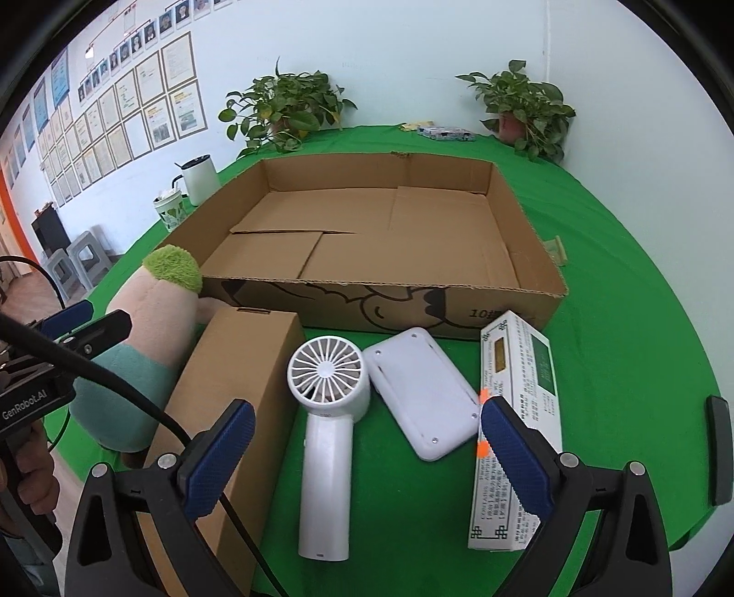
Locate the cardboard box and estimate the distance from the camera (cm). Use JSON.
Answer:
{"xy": [376, 170], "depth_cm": 46.5}

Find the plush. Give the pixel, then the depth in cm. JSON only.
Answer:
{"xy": [147, 331], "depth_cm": 16.4}

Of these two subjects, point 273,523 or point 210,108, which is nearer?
point 273,523

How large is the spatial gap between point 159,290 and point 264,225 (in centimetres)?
28.8

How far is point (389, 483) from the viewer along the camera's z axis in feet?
0.606

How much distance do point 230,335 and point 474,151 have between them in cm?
87.3

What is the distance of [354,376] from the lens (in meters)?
0.189

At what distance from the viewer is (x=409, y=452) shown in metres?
0.200

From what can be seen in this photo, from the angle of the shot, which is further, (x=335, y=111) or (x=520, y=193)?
(x=335, y=111)

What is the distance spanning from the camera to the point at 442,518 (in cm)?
16.3

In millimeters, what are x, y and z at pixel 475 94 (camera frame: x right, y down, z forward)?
(449, -930, 834)

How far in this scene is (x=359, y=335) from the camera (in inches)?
10.80

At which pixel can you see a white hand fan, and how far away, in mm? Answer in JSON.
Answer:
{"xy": [326, 413], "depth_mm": 180}

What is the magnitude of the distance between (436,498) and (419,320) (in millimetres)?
151

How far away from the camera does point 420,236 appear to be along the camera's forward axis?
0.377m

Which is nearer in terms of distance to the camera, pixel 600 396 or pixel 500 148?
pixel 600 396

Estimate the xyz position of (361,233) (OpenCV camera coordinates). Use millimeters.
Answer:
(-9, -122, 395)

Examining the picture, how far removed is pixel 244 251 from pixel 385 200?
25.2 centimetres

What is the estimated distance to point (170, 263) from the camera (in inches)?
7.78

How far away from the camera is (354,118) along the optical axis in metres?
1.004
